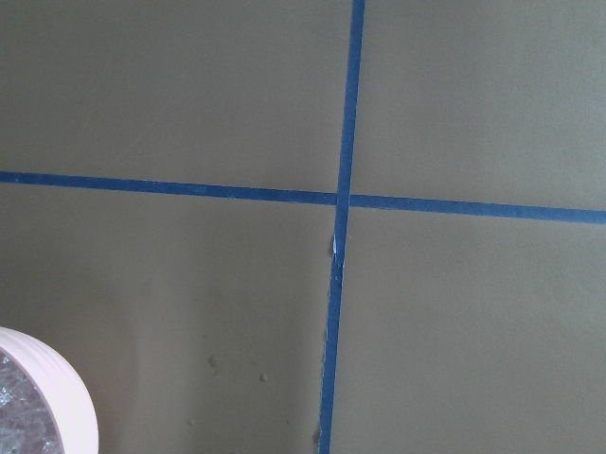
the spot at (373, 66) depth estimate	37 centimetres
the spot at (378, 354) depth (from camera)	35 centimetres
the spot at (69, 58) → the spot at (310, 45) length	22 centimetres
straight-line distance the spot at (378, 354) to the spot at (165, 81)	29 centimetres
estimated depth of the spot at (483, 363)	34 centimetres
